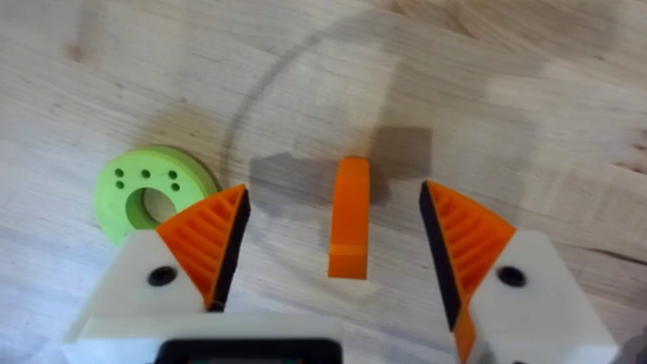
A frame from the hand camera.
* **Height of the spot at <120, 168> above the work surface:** 2 centimetres
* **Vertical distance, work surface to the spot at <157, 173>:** 2 centimetres
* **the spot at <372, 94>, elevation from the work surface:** 0 centimetres
